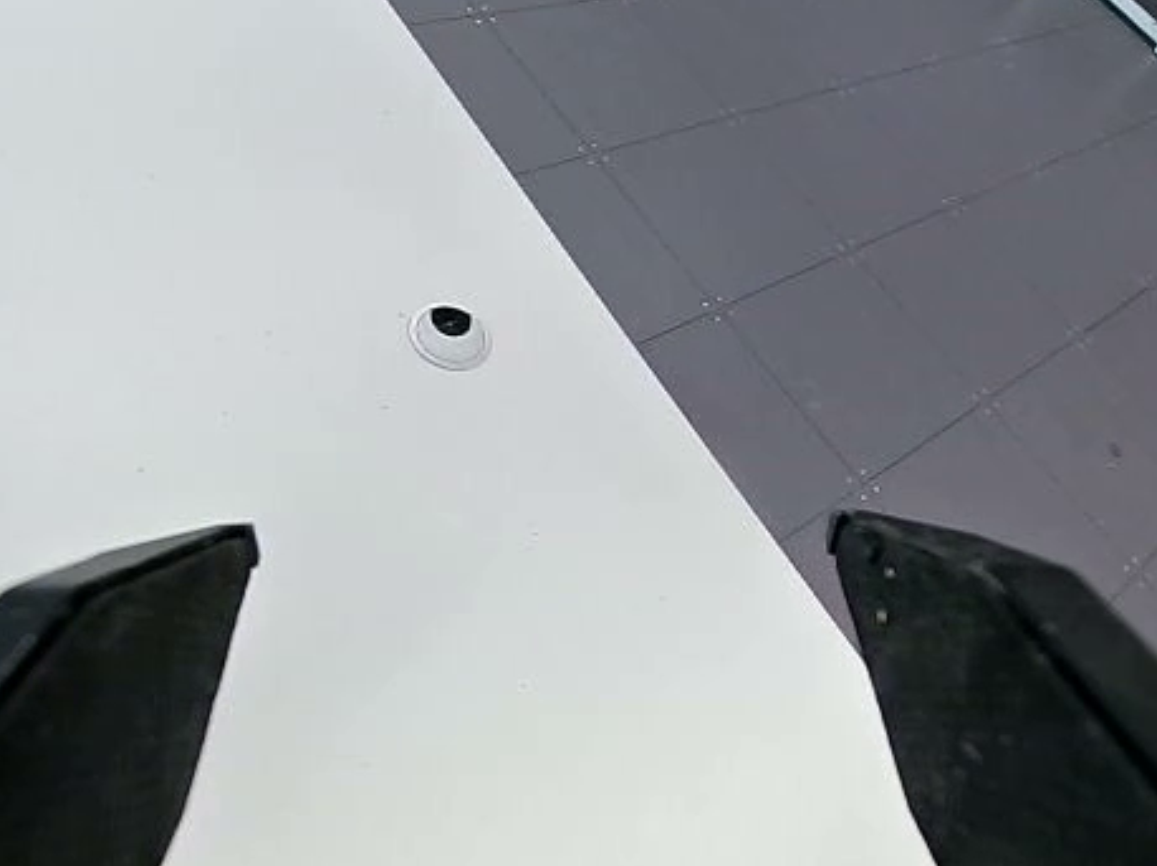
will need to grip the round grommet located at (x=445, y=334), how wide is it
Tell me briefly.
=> Something like 5.3 cm.
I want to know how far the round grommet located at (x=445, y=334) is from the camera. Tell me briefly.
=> Looks like 52.3 cm.
